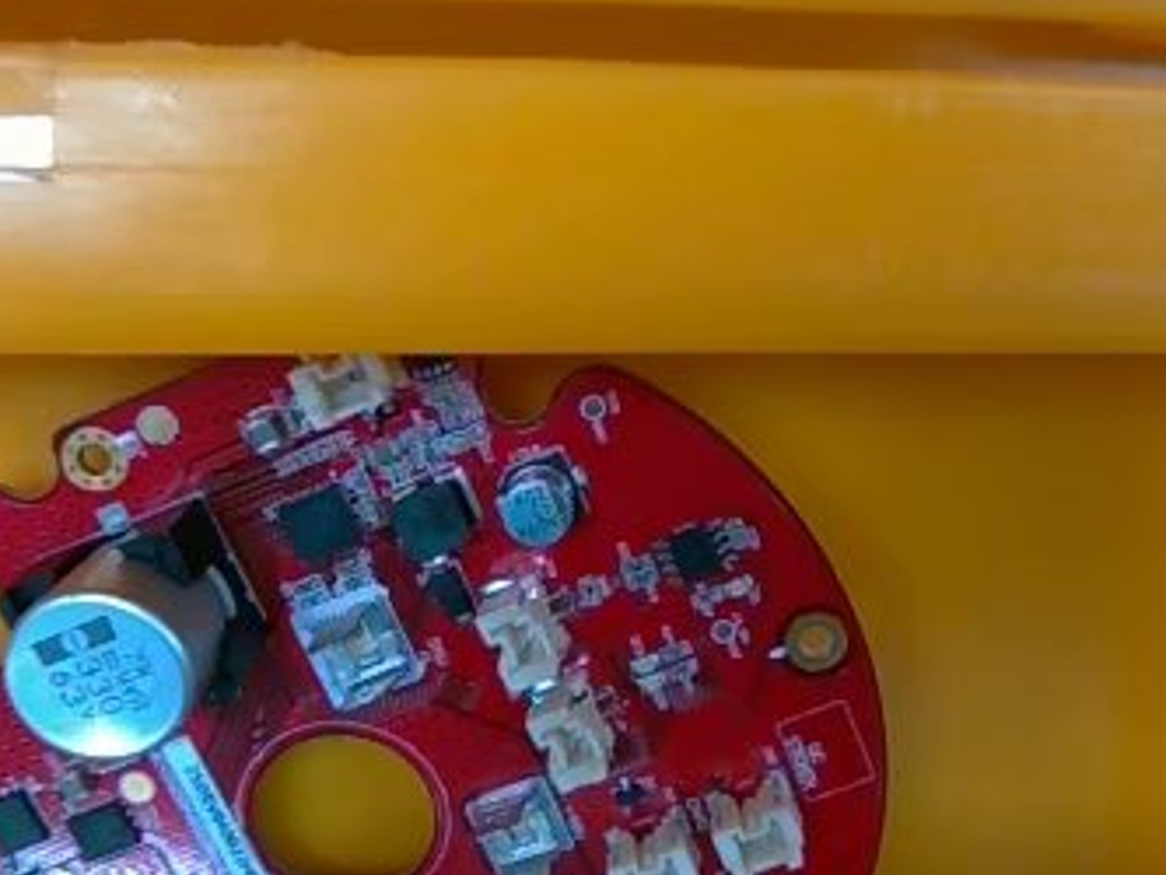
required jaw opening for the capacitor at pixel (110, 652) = 1.6 centimeters
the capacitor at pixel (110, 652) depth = 11.4 centimeters
